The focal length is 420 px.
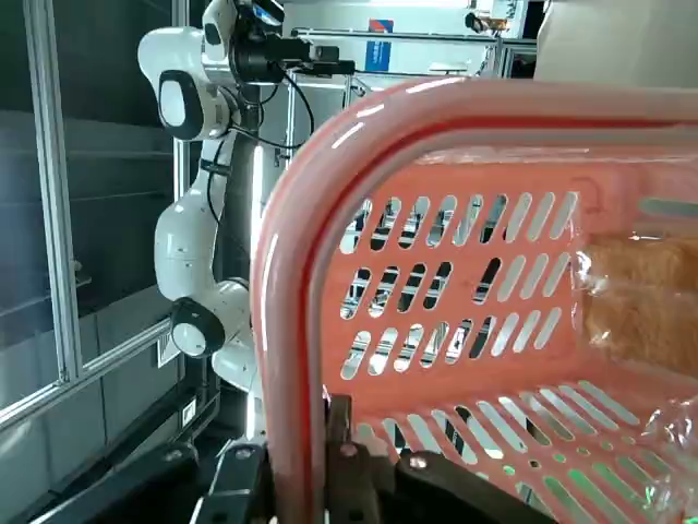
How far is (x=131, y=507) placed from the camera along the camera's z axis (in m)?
0.088

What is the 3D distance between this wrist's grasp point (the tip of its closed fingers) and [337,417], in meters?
0.026

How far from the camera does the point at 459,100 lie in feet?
0.270

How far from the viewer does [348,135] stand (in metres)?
0.082

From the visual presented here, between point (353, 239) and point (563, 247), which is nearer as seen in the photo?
point (353, 239)

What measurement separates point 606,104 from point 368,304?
7.13 inches

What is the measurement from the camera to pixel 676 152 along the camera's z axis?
9.5 centimetres

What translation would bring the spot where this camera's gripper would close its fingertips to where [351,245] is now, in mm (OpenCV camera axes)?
(9, -66, 91)

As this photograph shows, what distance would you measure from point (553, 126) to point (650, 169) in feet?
0.669

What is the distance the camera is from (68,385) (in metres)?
1.166

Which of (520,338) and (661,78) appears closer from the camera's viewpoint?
(520,338)

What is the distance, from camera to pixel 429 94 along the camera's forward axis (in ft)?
0.272

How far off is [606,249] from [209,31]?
2.358ft

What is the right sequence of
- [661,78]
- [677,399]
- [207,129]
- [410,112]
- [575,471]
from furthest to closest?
[207,129] → [661,78] → [677,399] → [575,471] → [410,112]

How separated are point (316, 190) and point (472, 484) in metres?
0.073

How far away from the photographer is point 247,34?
2.471ft

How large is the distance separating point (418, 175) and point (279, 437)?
0.170m

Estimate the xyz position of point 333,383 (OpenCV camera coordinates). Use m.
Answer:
(-0.010, 0.071, 0.250)

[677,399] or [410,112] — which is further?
[677,399]

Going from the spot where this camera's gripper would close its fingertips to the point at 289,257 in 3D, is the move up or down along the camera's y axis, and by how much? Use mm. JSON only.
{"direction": "up", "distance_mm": 56}

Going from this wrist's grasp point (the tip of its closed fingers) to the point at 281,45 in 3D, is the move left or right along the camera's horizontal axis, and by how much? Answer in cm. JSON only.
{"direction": "left", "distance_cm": 11.1}

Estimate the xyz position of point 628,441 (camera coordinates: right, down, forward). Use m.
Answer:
(0.147, 0.094, 0.222)

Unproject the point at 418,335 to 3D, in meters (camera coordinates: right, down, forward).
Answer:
(0.044, 0.047, 0.276)

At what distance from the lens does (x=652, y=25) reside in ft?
1.723

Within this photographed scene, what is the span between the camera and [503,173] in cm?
24.1

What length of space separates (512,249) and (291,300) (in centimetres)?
22.0

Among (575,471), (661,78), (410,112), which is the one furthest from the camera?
(661,78)
